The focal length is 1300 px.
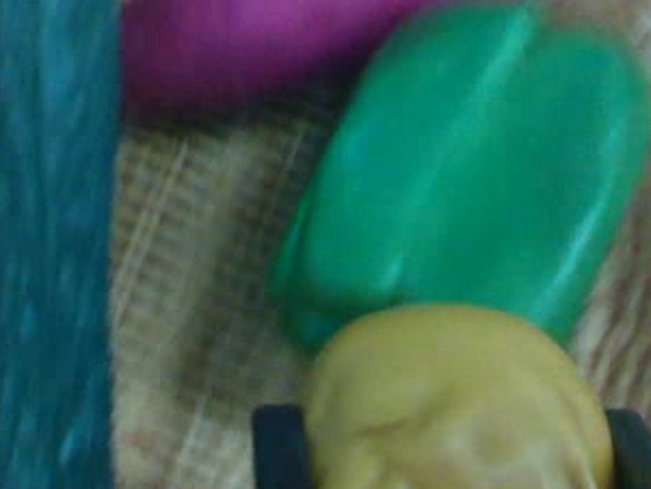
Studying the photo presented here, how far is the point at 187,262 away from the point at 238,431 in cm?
4.2

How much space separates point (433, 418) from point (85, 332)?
0.392 feet

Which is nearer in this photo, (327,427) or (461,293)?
(327,427)

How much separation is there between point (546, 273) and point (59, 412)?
100mm

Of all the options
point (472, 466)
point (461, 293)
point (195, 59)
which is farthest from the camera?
point (195, 59)

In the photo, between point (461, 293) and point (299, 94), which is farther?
point (299, 94)

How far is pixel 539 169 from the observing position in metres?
0.253

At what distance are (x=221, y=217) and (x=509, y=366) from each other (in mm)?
155

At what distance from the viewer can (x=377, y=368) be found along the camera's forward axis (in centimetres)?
17.3

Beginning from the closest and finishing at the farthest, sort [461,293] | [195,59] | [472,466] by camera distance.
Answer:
[472,466], [461,293], [195,59]

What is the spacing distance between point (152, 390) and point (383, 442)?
0.509ft

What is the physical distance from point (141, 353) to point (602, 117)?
0.123 meters

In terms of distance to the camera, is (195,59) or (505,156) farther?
(195,59)

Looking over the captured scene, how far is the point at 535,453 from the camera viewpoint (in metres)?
0.158

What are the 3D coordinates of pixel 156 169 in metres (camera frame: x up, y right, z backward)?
(0.018, -0.041, -0.319)

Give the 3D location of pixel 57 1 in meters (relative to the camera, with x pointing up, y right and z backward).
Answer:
(0.048, -0.052, -0.253)

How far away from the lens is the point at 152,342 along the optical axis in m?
0.311

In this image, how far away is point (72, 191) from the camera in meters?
0.259

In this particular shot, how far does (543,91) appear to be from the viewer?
25.7cm

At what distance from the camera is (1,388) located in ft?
0.853

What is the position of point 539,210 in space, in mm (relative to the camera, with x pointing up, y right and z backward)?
(6, 40, -250)

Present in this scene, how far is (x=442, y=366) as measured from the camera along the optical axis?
0.171 meters

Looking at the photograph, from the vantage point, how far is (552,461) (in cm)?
15.8
